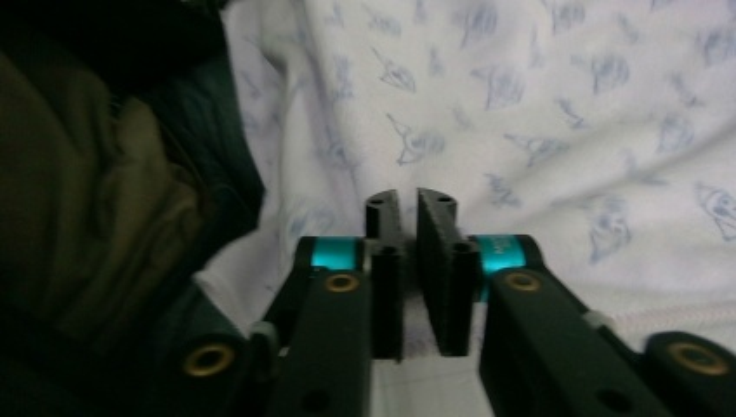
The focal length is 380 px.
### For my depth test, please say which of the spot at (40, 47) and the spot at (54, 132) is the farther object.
The spot at (40, 47)

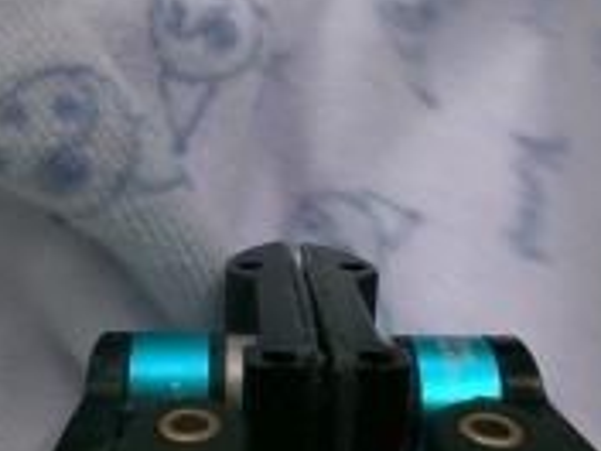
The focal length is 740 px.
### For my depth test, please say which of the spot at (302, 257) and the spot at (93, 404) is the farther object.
The spot at (302, 257)

